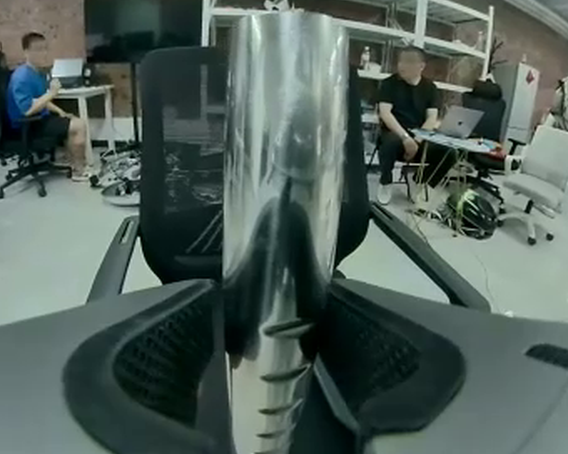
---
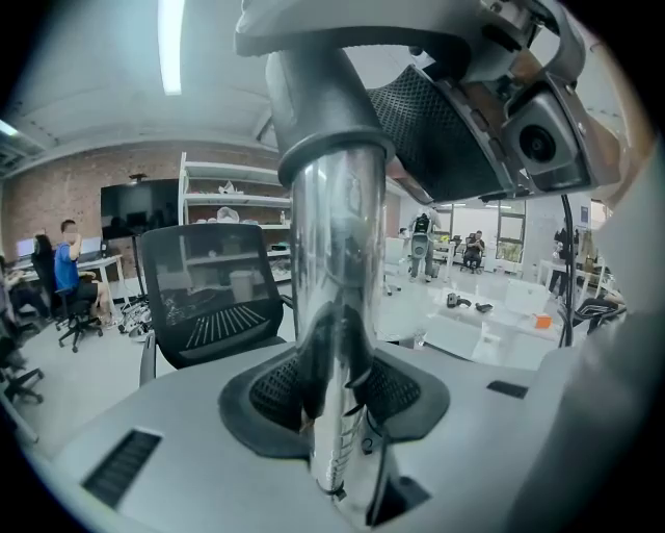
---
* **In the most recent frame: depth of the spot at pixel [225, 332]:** 0.53 meters
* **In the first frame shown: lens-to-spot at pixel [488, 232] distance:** 1.84 meters
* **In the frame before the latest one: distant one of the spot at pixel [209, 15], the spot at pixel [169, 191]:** The spot at pixel [209, 15]
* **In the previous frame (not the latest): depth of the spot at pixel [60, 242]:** 1.29 meters
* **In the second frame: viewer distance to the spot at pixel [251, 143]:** 2.42 meters
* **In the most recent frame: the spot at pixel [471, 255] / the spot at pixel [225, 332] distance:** 5.19 meters
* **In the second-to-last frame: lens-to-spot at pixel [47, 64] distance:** 1.96 meters
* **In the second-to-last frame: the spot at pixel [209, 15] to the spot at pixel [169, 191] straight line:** 2.05 meters
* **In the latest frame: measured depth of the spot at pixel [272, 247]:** 2.79 meters
